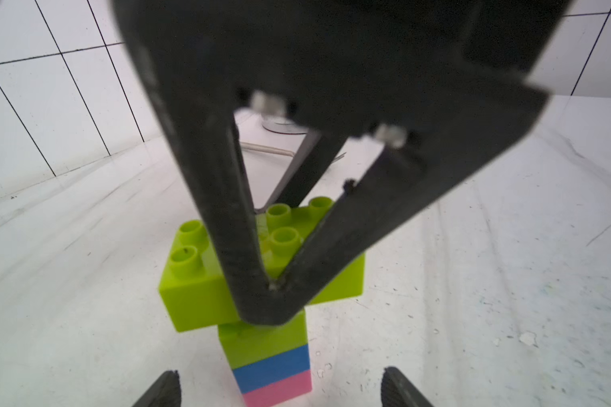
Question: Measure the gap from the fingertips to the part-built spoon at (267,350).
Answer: approx 0.9cm

